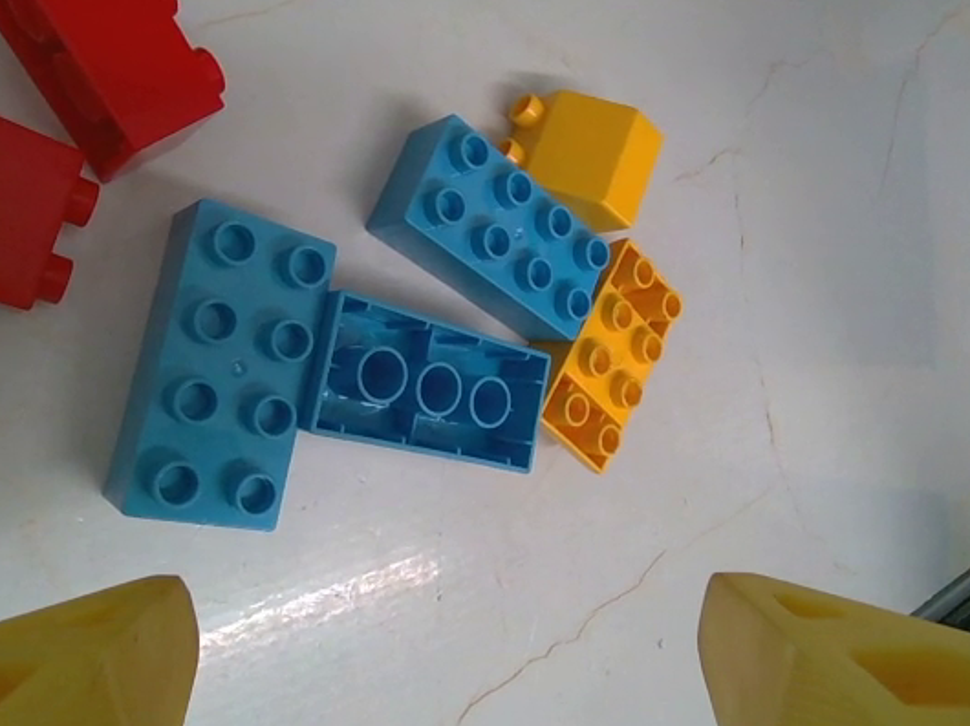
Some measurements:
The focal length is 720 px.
Which way in the frame, right or left, does the red lego @ (x=81, y=11) need to be nudged to align with the gripper? right
Using the red lego @ (x=81, y=11) as the anchor, say whether the big blue brick @ (x=407, y=381) is right or left of it in the image. right
Should the gripper go down or up in the frame to widen its gap from the red lego @ (x=81, y=11)? down
The red lego @ (x=81, y=11) remains still. In the picture, must the big blue brick @ (x=407, y=381) travel down or up to get to it? up
